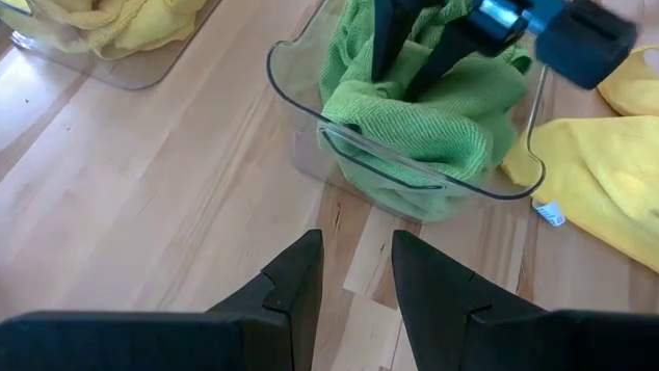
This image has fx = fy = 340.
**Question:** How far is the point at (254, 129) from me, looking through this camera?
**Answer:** about 288 millimetres

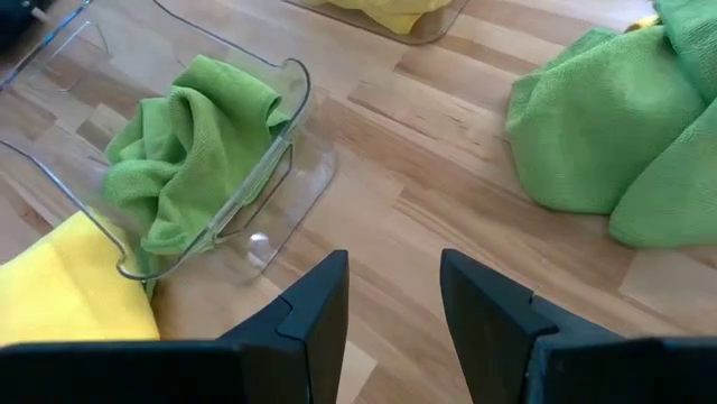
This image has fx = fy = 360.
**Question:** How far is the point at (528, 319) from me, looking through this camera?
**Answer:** about 65 millimetres

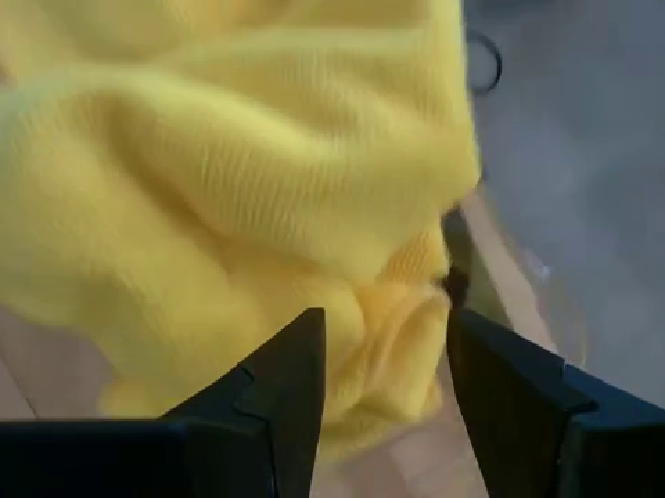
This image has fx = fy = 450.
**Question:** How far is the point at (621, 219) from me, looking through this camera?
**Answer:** about 1109 millimetres

